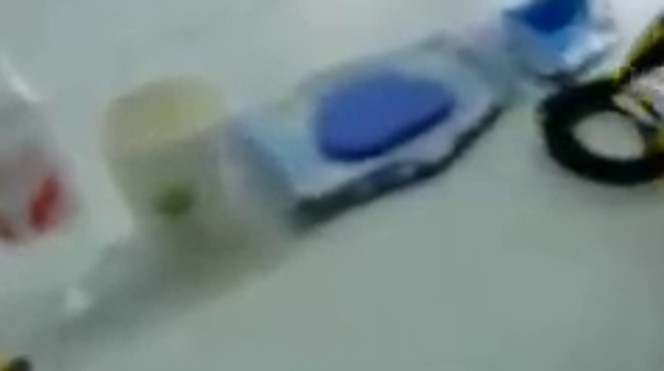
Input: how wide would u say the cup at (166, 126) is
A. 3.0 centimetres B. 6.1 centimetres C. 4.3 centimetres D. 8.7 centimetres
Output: B.
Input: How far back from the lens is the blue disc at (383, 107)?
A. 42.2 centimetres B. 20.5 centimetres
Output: A.
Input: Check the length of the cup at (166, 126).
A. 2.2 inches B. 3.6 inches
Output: B.
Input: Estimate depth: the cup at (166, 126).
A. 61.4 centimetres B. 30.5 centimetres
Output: B.
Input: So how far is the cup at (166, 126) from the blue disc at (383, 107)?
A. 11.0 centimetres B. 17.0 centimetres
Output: B.
